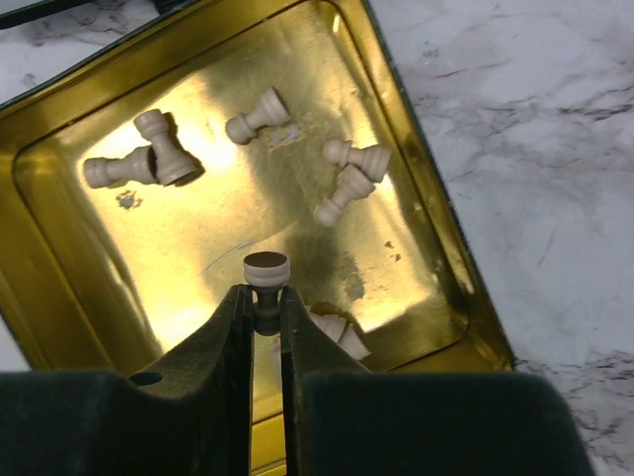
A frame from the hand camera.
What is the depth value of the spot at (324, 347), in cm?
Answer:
About 9.1 centimeters from the camera.
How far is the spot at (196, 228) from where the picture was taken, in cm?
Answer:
Roughly 19.8 centimeters.
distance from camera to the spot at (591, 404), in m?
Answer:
The spot at (591, 404) sits about 0.219 meters away.
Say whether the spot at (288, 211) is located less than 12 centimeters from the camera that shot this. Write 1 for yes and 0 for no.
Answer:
0
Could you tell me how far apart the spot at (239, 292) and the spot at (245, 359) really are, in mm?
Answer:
About 42 millimeters, straight-line.
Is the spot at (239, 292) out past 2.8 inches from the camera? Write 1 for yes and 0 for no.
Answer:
1
